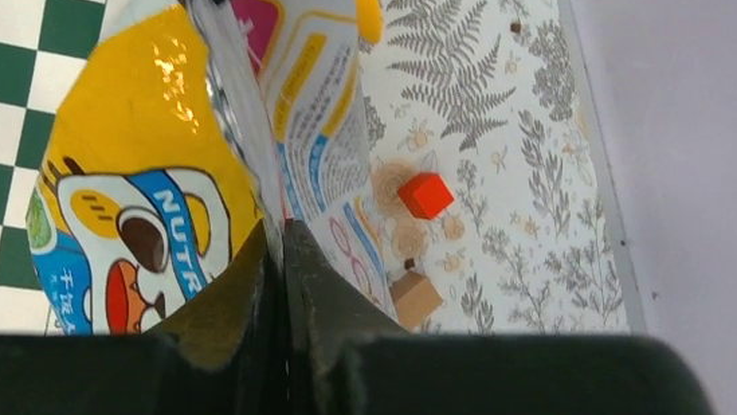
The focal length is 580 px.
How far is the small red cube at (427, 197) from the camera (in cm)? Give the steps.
True size ≈ 3.1 cm
Opposite edges: (413, 177), (438, 213)
Apparent size = √((438 − 413)² + (213 − 177)²) = 44 px
Distance = focal length × true size ÷ apparent size = 580 × 3.1 ÷ 44 = 40.9 cm
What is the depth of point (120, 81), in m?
0.172
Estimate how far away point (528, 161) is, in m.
0.462
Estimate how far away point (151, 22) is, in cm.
16.3
